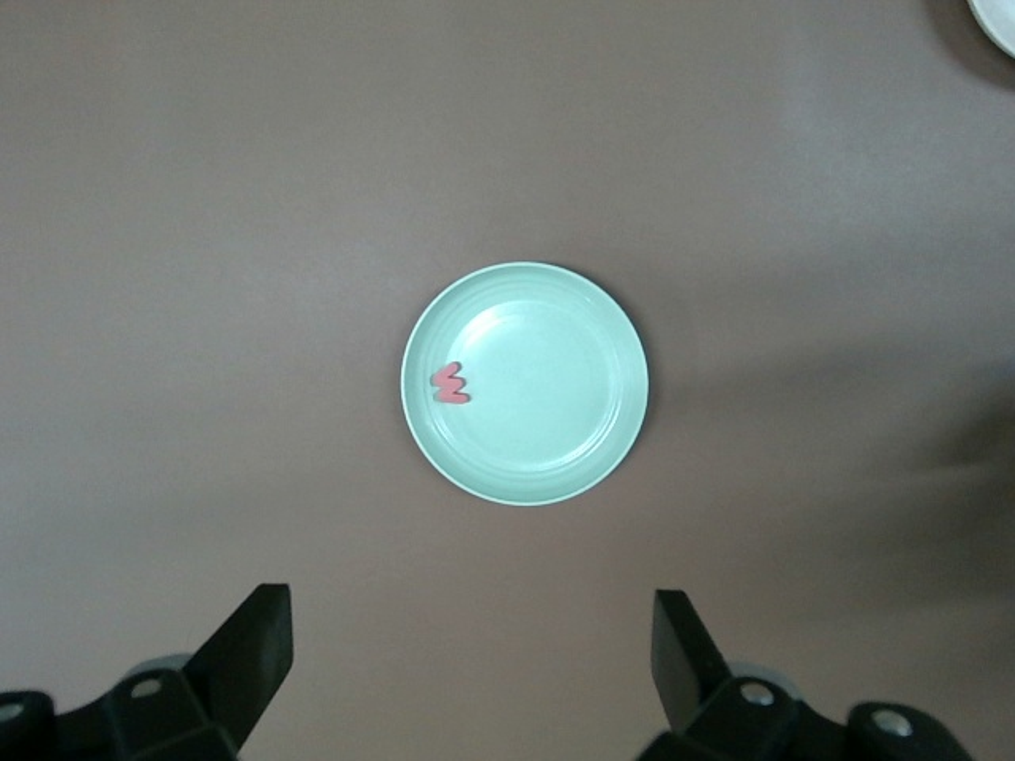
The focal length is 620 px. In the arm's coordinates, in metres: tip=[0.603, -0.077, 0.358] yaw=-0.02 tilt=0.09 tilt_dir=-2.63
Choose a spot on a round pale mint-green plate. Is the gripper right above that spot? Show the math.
Round pale mint-green plate: pixel (527, 373)
Spot straight below the gripper: (535, 403)
Error right in the image ≈ -0.006 m
Error up in the image ≈ 0.026 m
Image right, in the arm's axes = (cos(yaw), sin(yaw)) = (cos(-0.02), sin(-0.02)) = (1.000, -0.020)
Image up, in the arm's axes = (-sin(yaw), cos(yaw)) = (0.020, 1.000)
Move = error right × image right + error up × image up = -0.006 × (1.000, -0.020) + 0.026 × (0.020, 1.000) = (-0.005, 0.026) m
Target = tip + move = (0.603, -0.077) + (-0.005, 0.026) = (0.598, -0.051) m
Length of the move = √((-0.005)² + 0.026²) = 0.026 m
Lined up (within 0.02 m)? 0.026 ≥ 0.02, so no
